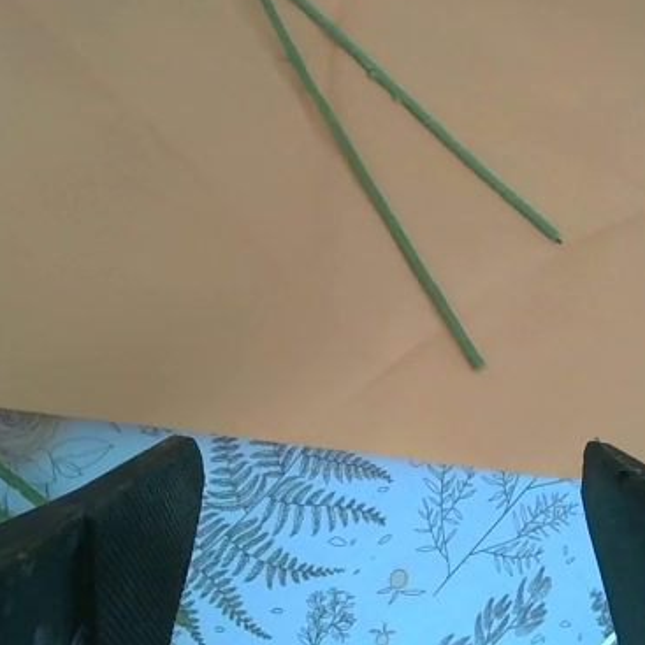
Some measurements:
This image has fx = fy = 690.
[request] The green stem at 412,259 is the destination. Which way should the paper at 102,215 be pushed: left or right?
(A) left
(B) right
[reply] (B)
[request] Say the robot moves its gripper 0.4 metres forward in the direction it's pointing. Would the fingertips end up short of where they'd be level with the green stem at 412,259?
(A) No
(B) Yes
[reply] (A)
